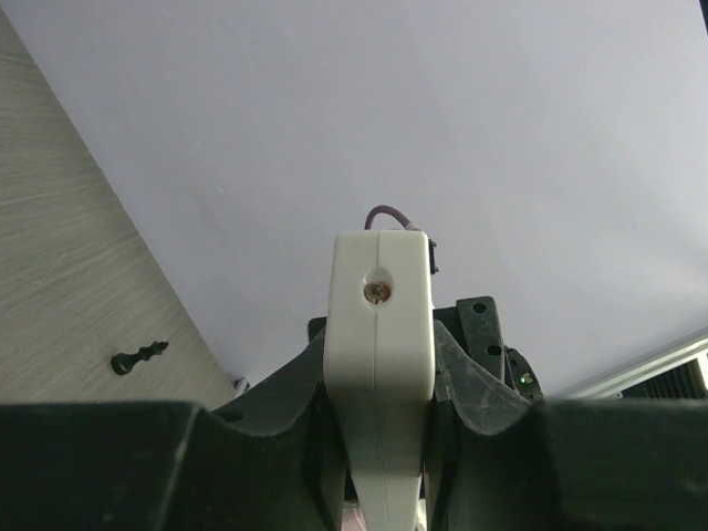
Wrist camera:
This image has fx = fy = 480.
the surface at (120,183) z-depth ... 29.3 in
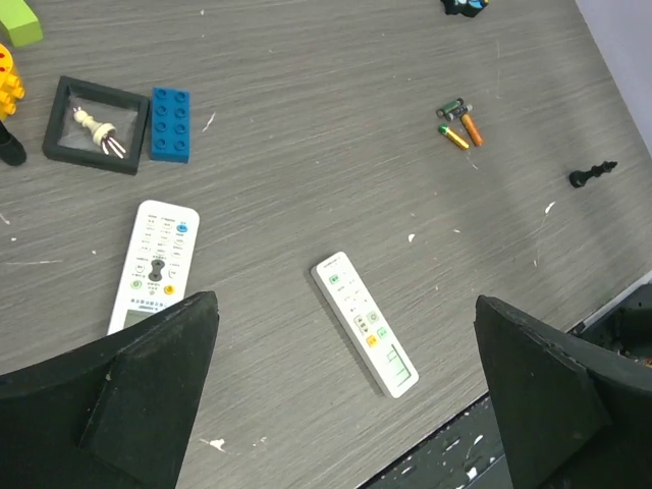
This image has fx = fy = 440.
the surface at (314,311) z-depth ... 16.9 in
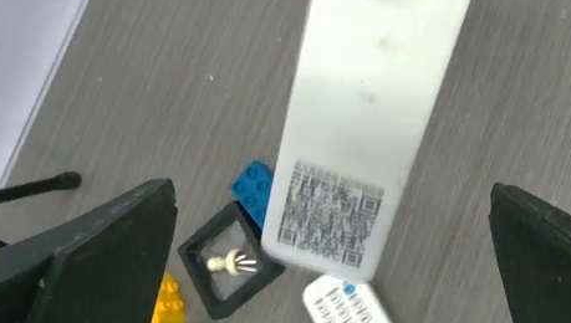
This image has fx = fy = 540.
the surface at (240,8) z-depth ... 20.0 in
